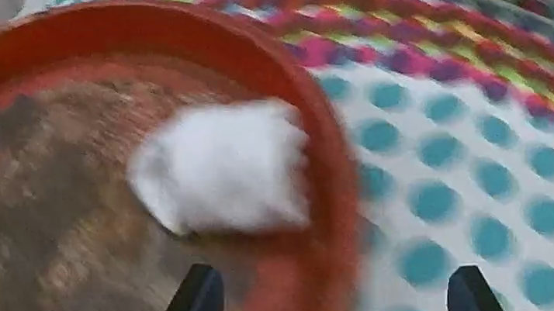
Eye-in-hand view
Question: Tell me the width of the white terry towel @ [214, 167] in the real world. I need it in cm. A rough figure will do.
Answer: approximately 5 cm

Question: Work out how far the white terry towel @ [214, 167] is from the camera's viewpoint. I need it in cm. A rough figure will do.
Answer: approximately 19 cm

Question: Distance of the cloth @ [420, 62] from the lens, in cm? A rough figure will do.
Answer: approximately 31 cm

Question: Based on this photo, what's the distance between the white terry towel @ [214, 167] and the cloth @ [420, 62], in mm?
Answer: approximately 170 mm

